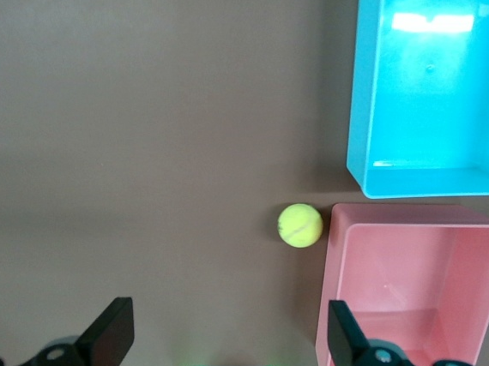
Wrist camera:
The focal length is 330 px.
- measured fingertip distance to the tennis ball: 33.3 centimetres.
